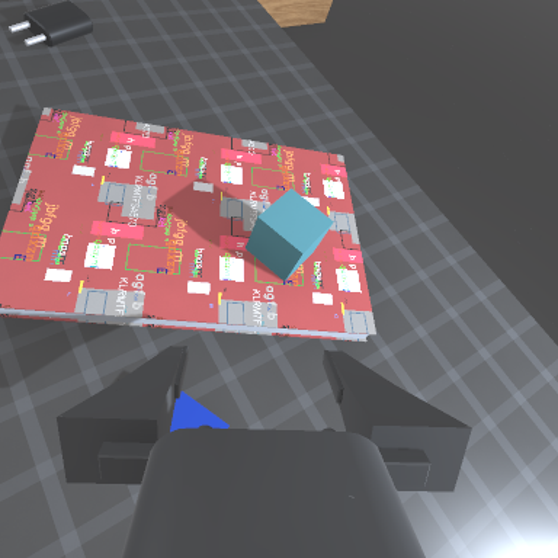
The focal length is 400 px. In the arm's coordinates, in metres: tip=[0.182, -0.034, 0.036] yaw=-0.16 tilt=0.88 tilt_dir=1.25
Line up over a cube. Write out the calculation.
Cube: pixel (288, 234)
Spot straight below the gripper: (231, 385)
Error right in the image ≈ 0.021 m
Error up in the image ≈ 0.073 m
Image right, in the arm's axes = (cos(yaw), sin(yaw)) = (cos(-0.16), sin(-0.16)) = (0.987, -0.159)
Image up, in the arm's axes = (-sin(yaw), cos(yaw)) = (0.159, 0.987)
Move = error right × image right + error up × image up = 0.021 × (0.987, -0.159) + 0.073 × (0.159, 0.987) = (0.032, 0.069) m
New position = tip + move = (0.182, -0.034) + (0.032, 0.069) = (0.214, 0.035) m
Length of the move = √(0.032² + 0.069²) = 0.076 m
Lined up to begin with (within 0.02 m)? 0.076 ≥ 0.02, so no
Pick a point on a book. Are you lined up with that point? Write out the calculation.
Book: pixel (172, 234)
Spot straight below the gripper: (231, 385)
Error right in the image ≈ -0.042 m
Error up in the image ≈ 0.085 m
Image right, in the arm's axes = (cos(yaw), sin(yaw)) = (cos(-0.16), sin(-0.16)) = (0.987, -0.159)
Image up, in the arm's axes = (-sin(yaw), cos(yaw)) = (0.159, 0.987)
Move = error right × image right + error up × image up = -0.042 × (0.987, -0.159) + 0.085 × (0.159, 0.987) = (-0.028, 0.091) m
New position = tip + move = (0.182, -0.034) + (-0.028, 0.091) = (0.154, 0.057) m
Length of the move = √((-0.028)² + 0.091²) = 0.095 m
Lined up (within 0.02 m)? 0.095 ≥ 0.02, so no
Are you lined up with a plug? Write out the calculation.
Plug: pixel (55, 23)
Spot straight below the gripper: (231, 385)
Error right in the image ≈ -0.152 m
Error up in the image ≈ 0.267 m
Image right, in the arm's axes = (cos(yaw), sin(yaw)) = (cos(-0.16), sin(-0.16)) = (0.987, -0.159)
Image up, in the arm's axes = (-sin(yaw), cos(yaw)) = (0.159, 0.987)
Move = error right × image right + error up × image up = -0.152 × (0.987, -0.159) + 0.267 × (0.159, 0.987) = (-0.108, 0.288) m
New position = tip + move = (0.182, -0.034) + (-0.108, 0.288) = (0.074, 0.254) m
Length of the move = √((-0.108)² + 0.288²) = 0.308 m
Lined up (within 0.02 m)? 0.308 ≥ 0.02, so no
